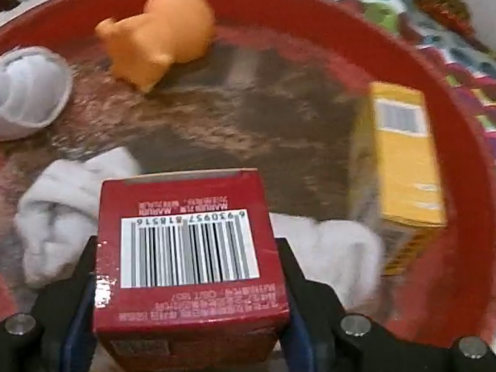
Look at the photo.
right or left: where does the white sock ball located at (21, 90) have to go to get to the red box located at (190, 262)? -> right
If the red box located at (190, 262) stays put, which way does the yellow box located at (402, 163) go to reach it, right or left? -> left
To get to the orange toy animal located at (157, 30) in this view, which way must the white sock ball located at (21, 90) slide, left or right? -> right
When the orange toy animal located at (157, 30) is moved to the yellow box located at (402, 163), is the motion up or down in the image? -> down
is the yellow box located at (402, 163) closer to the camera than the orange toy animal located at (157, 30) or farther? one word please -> closer
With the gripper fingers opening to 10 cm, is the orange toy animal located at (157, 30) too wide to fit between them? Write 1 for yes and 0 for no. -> 0
